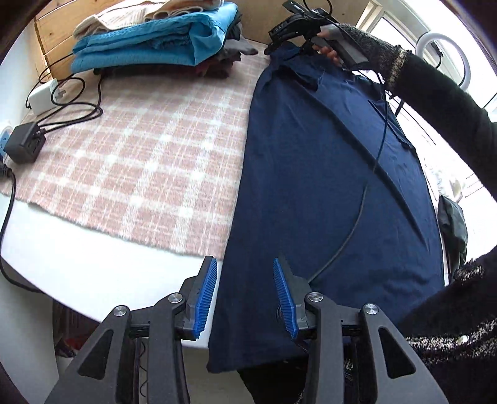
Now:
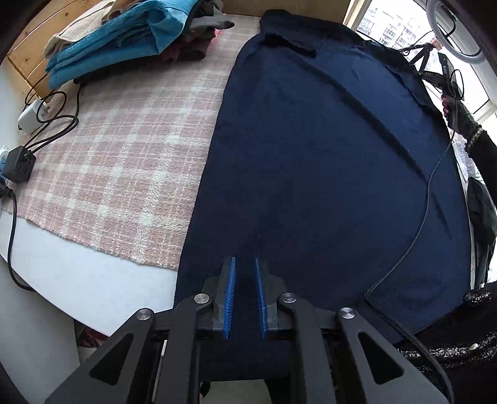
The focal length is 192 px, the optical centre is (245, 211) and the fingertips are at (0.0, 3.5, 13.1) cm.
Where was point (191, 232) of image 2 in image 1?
[234, 227]
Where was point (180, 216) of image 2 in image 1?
[219, 212]
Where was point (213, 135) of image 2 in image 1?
[245, 149]
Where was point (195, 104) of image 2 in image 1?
[224, 119]
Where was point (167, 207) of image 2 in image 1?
[207, 203]
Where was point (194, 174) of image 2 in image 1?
[229, 178]
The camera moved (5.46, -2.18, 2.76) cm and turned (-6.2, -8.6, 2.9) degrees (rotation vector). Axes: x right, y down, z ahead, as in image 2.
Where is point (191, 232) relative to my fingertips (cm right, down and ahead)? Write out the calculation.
Same point in image 1: (234, 227)
Lens distortion: small
Corrected for the turn = (234, 227) rotated by (6.2, 8.6, -2.9) degrees = (263, 206)
Shift in x = 263 - 191 = 72 px
Pixels from centre = 263 - 245 = 18 px
Depth = (focal length * move right - pixels from centre * move ahead) / shift = (192 * 5.46 - 18 * 2.76) / 72 = (1048.32 - 49.68) / 72 = 998.64 / 72 = 13.9 cm
Right of the camera ≈ -4.1 cm
Down from the camera ≈ 1.6 cm
From the fingertips = (right, down, depth) - fingertips = (-4.1, 1.6, 13.9) - (0.0, 3.5, 13.1) = (-4.1, -1.9, 0.8) cm
Between the fingers? maybe
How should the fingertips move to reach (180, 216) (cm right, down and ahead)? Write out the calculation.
Same point in image 1: (219, 212)
Lens distortion: small
Corrected for the turn = (219, 212) rotated by (6.2, 8.6, -2.9) degrees = (247, 192)
Shift in x = 247 - 180 = 67 px
Pixels from centre = 247 - 245 = 2 px
Depth = (focal length * move right - pixels from centre * move ahead) / shift = (192 * 5.46 - 2 * 2.76) / 67 = (1048.32 - 5.52) / 67 = 1042.8 / 67 = 15.6 cm
Right of the camera ≈ -5.5 cm
Down from the camera ≈ 0.4 cm
From the fingertips = (right, down, depth) - fingertips = (-5.5, 0.4, 15.6) - (0.0, 3.5, 13.1) = (-5.5, -3.1, 2.5) cm
Between the fingers? no
